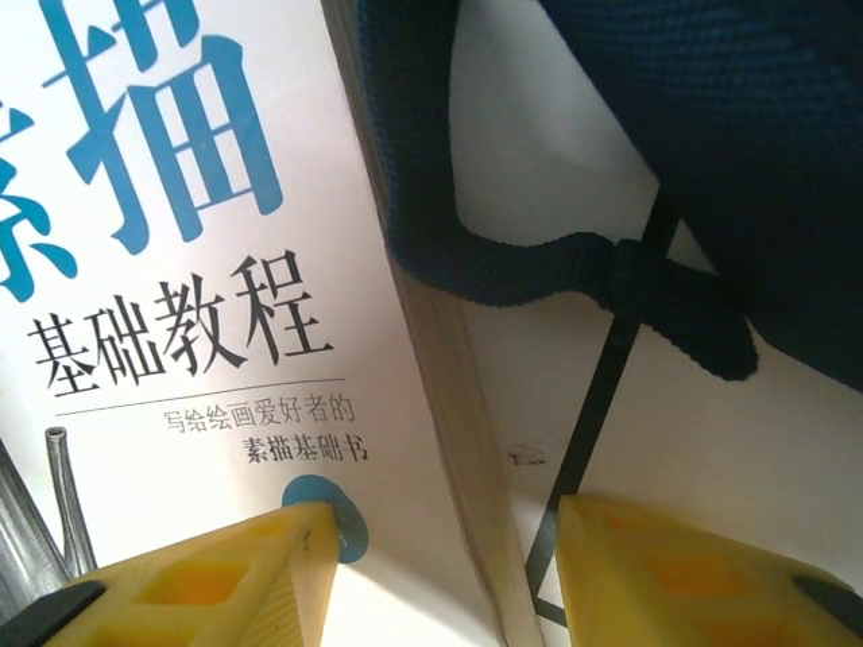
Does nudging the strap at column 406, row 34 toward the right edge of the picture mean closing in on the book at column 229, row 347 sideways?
no
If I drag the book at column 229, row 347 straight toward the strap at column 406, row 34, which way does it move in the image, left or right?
right
